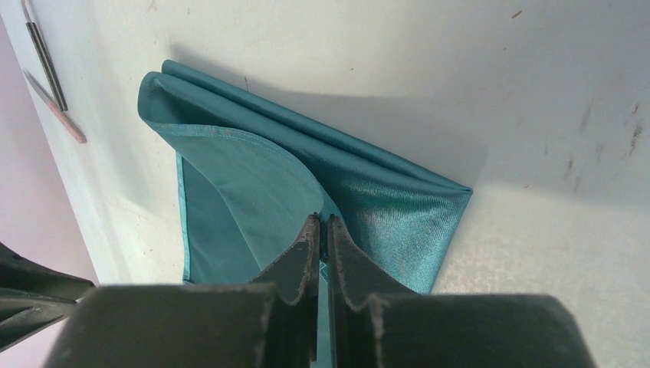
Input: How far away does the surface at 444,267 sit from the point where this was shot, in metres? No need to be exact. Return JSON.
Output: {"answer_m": 0.16}
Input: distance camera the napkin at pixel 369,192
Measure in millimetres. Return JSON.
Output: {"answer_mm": 166}
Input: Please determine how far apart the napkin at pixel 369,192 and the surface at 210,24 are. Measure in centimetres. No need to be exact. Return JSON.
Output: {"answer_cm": 16}
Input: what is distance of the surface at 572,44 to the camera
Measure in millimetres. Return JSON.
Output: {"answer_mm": 106}
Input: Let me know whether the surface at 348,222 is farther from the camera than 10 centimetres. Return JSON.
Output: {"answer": true}
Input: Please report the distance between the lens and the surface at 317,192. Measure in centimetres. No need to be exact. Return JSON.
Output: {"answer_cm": 18}
